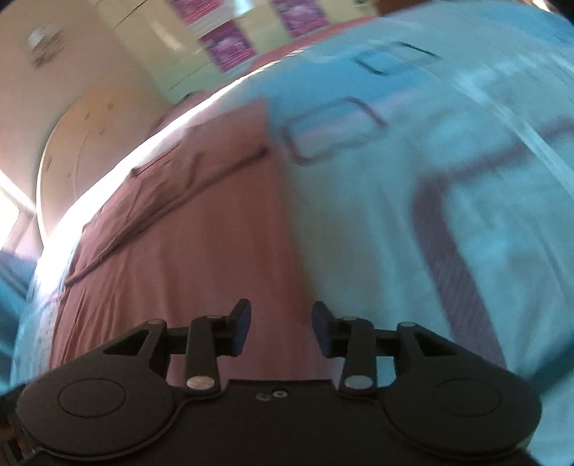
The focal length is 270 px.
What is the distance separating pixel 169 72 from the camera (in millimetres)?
2155

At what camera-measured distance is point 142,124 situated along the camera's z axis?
1.811 m

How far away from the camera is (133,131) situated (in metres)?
1.683

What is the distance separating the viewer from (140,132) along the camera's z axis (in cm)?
177.4

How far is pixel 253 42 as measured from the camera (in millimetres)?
2057

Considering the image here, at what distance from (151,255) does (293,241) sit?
0.223 meters

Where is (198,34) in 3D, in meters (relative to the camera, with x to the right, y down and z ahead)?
(-0.838, -2.090, 1.905)

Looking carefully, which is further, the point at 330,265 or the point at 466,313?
the point at 330,265

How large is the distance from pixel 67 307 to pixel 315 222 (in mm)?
550

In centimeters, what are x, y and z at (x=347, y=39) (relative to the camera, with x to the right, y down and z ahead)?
(14.1, -46.4, 45.1)

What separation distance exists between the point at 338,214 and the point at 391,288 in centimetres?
8.3

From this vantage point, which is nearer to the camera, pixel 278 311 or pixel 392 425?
pixel 392 425

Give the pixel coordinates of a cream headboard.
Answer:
(85, 143)

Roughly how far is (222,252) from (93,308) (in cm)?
29.2

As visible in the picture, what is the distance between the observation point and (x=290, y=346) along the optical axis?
0.597 feet

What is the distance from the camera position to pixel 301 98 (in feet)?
1.212

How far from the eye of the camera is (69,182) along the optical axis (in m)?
1.056

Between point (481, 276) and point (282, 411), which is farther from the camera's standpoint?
point (481, 276)
